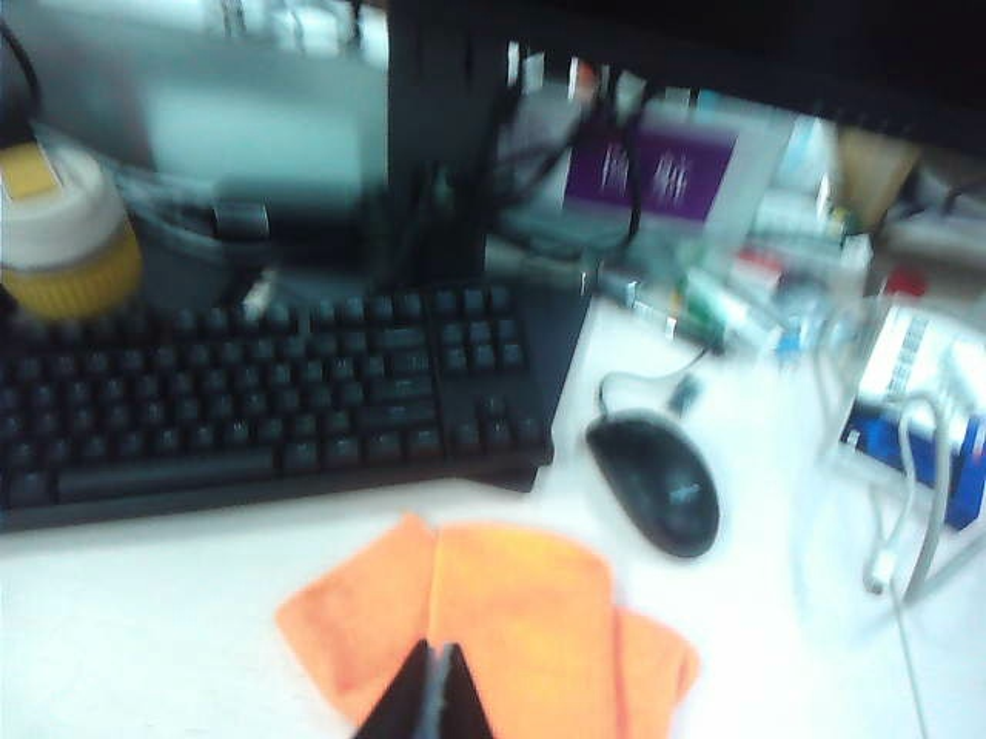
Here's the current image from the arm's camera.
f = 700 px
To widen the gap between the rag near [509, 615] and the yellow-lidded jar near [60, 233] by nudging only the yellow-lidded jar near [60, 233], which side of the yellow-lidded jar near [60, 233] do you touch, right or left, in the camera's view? right
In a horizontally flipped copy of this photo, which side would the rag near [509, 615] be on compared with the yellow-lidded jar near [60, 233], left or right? left
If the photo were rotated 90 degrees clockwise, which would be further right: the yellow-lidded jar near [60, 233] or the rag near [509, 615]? the yellow-lidded jar
